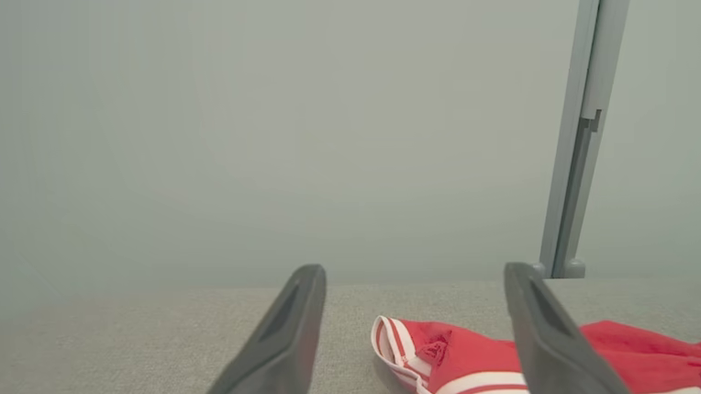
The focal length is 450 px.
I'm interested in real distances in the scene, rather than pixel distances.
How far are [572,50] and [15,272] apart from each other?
0.93 metres

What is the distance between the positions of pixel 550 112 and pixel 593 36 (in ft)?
0.40

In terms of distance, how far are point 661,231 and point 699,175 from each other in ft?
0.37

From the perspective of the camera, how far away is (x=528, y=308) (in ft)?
0.28

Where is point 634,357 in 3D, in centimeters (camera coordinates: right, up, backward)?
(17.5, -9.9, -24.7)

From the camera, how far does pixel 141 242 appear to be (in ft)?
2.47

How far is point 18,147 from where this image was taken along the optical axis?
707mm

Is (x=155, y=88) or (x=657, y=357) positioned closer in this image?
(x=657, y=357)

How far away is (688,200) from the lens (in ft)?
2.32

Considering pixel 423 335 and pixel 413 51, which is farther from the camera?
pixel 413 51

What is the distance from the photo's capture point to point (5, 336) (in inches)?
17.22

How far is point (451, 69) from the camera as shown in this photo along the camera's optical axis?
0.66 metres

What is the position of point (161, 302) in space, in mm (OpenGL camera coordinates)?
(-185, -106, -469)

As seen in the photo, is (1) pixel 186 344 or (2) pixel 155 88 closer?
(1) pixel 186 344

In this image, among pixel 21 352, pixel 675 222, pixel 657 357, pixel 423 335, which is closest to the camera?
pixel 657 357

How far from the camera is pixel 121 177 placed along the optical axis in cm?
72.1

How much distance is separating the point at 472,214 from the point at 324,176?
0.809 feet

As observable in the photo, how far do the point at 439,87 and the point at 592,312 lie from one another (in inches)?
15.80

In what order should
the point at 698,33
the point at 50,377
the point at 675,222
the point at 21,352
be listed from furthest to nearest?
the point at 675,222 → the point at 698,33 → the point at 21,352 → the point at 50,377

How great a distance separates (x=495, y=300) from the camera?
16.63 inches

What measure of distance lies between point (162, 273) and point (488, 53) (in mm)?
611

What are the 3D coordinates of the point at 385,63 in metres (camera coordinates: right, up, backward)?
(0.052, 0.188, -0.662)

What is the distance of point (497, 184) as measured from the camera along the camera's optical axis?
713 millimetres
